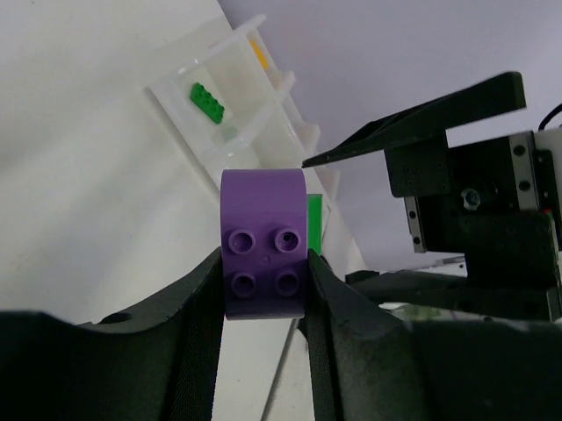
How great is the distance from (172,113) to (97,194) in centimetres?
14.5

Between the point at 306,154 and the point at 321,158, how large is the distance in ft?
1.375

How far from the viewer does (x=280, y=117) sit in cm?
58.2

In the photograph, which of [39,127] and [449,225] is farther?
[39,127]

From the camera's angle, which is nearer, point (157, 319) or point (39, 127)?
point (157, 319)

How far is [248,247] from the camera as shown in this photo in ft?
0.398

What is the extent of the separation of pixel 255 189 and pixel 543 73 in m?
0.717

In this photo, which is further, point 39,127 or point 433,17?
point 433,17

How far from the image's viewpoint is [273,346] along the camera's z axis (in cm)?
56.7

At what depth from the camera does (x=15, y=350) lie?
0.034 meters

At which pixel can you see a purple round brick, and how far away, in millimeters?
(262, 207), 122 millimeters

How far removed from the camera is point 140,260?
0.385 metres

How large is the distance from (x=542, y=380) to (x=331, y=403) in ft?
0.168

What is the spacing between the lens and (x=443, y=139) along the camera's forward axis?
0.217m

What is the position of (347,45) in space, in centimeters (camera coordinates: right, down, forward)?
(13.1, -32.6, 66.4)

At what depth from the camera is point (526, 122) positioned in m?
0.660

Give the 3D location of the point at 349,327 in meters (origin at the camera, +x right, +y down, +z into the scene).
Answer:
(0.013, 0.022, 0.066)

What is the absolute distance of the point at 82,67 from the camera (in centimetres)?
37.1
